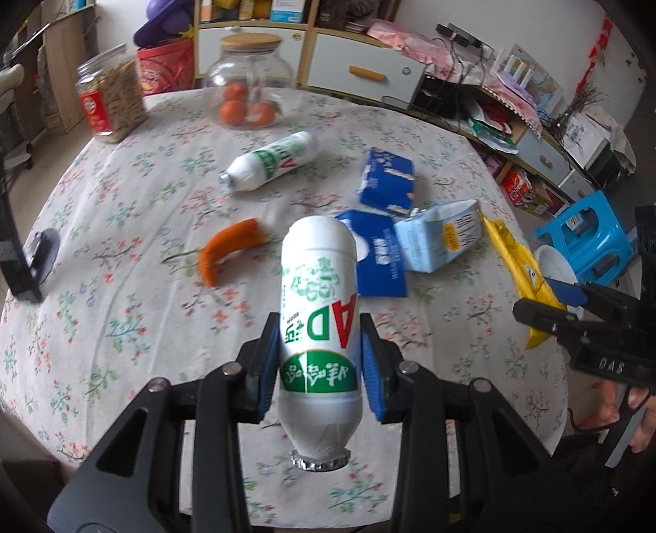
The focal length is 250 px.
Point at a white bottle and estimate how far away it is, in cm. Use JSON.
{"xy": [320, 397], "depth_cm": 8.2}
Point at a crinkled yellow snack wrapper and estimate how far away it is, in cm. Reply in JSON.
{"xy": [518, 258], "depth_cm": 15.9}
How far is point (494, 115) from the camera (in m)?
0.78
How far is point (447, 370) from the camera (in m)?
0.19
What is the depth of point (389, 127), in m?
0.39
